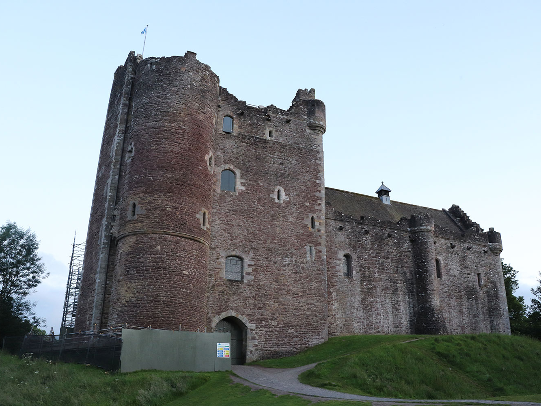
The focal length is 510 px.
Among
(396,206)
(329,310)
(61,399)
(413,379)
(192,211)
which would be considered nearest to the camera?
(61,399)

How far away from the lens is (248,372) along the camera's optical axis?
69.4ft

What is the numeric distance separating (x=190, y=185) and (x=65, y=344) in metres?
8.87

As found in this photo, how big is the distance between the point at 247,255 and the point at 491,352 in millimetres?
13098

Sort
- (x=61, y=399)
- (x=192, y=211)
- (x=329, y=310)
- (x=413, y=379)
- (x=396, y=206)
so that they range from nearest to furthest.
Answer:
(x=61, y=399)
(x=413, y=379)
(x=192, y=211)
(x=329, y=310)
(x=396, y=206)

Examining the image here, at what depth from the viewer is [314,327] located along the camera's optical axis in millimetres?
27155

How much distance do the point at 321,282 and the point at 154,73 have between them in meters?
14.3

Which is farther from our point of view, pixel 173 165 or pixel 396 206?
pixel 396 206

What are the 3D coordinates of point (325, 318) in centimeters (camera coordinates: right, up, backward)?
(299, -629, -2770)

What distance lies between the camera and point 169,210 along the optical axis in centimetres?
2360

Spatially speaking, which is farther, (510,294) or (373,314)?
(510,294)

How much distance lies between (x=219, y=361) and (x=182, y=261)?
4.71 metres

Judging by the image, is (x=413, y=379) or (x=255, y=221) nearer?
(x=413, y=379)

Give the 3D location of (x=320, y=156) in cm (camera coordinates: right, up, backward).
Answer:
(308, 281, -3108)

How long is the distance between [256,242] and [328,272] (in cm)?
542

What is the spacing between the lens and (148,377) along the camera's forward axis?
17934mm

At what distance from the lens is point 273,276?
88.9 ft

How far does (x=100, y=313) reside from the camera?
24275 mm

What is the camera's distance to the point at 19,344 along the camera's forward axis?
990 inches

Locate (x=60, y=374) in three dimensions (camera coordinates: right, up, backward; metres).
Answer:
(-7.60, -6.21, -18.65)

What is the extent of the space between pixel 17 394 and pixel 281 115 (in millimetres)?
20159

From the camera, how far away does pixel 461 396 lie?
19.5 m

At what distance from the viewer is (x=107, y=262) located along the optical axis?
25227 mm
